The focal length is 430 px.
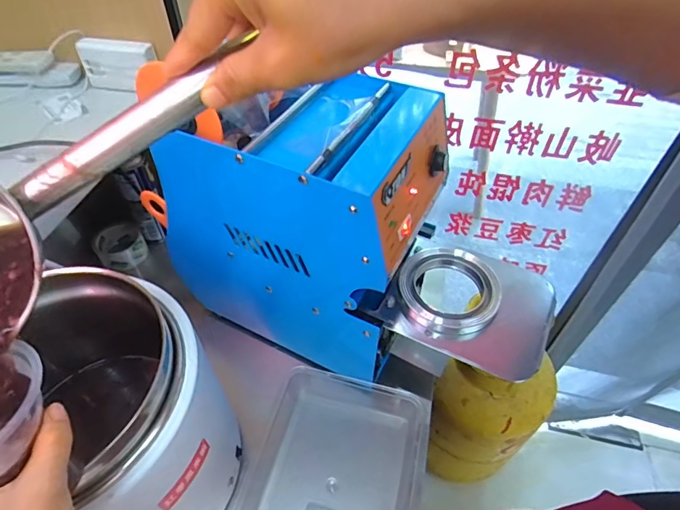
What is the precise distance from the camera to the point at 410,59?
1.736 metres

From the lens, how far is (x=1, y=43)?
2.349ft

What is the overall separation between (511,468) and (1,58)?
162.4 centimetres

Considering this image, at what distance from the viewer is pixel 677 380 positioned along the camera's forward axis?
51.17 inches

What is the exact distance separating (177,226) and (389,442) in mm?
429

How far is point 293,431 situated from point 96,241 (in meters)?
0.533

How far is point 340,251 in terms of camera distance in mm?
465

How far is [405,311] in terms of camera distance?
0.560 m

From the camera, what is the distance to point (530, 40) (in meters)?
0.197

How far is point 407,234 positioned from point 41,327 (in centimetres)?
42.4

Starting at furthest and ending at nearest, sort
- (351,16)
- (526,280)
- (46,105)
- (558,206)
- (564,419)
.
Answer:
(564,419)
(558,206)
(46,105)
(526,280)
(351,16)

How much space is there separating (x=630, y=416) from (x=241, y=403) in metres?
1.311

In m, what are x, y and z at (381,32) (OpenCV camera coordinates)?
(0.016, -0.088, 0.176)

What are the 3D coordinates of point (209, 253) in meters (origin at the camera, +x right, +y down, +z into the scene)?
(-0.184, -0.002, 0.600)

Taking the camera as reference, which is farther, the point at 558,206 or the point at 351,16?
the point at 558,206

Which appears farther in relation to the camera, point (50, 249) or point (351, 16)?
point (50, 249)

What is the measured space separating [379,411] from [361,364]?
0.085m

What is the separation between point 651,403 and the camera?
135.0 cm

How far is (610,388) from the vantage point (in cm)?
139.4

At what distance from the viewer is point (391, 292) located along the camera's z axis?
57.3cm

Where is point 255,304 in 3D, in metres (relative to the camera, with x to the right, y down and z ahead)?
(-0.128, 0.076, 0.648)

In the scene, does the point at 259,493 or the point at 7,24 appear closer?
the point at 259,493

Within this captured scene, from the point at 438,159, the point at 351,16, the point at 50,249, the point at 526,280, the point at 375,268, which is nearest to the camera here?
the point at 351,16
